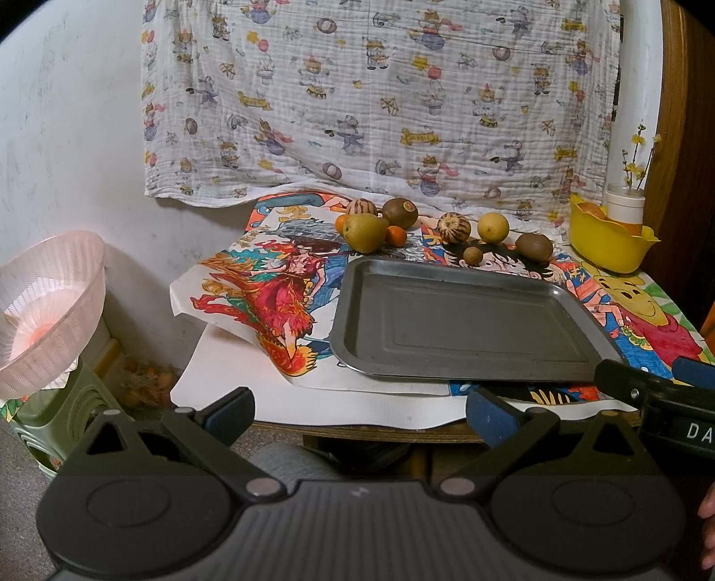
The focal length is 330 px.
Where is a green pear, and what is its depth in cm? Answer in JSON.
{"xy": [365, 233], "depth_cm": 41.9}
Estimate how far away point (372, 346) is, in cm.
28.5
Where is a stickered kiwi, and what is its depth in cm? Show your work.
Pixel: (399, 211)
Endpoints: (382, 206), (417, 218)
Size in pixels = √((417 − 382)² + (218 − 206)²) = 37 px
True size ≈ 5.9 cm
Distance from the camera = focal length × true size ÷ size in pixels = 330 × 5.9 ÷ 37 = 52.6 cm
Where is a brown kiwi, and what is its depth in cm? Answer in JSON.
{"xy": [533, 246], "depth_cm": 47.4}
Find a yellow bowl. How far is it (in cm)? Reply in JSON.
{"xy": [603, 246], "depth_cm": 47.1}
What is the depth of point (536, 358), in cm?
28.9
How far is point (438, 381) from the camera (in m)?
0.253
